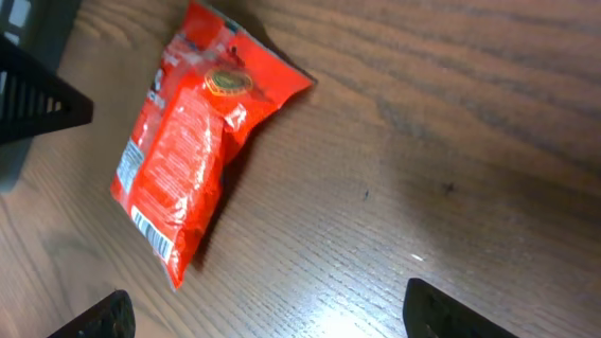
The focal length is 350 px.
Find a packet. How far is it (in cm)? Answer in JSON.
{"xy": [226, 83], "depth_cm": 19.8}
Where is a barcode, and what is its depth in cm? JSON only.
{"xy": [162, 245], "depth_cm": 21.9}
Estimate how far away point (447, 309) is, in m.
0.07
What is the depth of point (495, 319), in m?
0.14
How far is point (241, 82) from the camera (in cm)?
20.1
